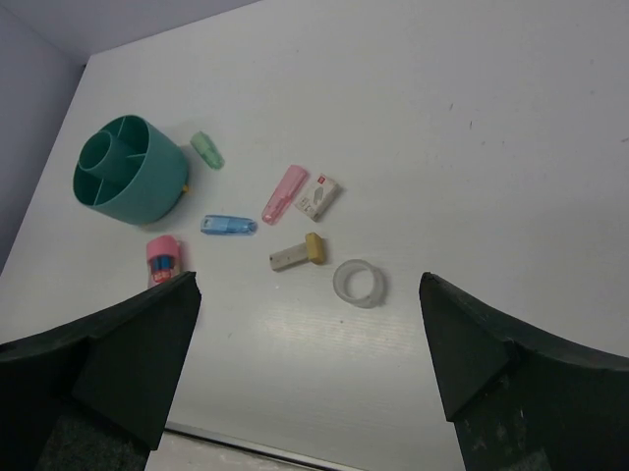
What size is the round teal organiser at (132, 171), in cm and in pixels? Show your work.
Actual size ~ 13.4 cm
Opposite edges: (109, 215), (153, 127)
Size in pixels = sqrt((153 - 109)**2 + (215 - 127)**2) = 98 px
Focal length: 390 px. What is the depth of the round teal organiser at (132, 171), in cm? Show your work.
Distance = focal length * actual size / size in pixels = 390 * 13.4 / 98 = 53.3 cm
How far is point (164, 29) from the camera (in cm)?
79.1
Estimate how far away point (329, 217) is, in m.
0.472
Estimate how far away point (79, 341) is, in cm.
8.0
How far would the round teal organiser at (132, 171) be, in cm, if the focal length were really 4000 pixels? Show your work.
Distance = focal length * actual size / size in pixels = 4000 * 13.4 / 98 = 546.9 cm
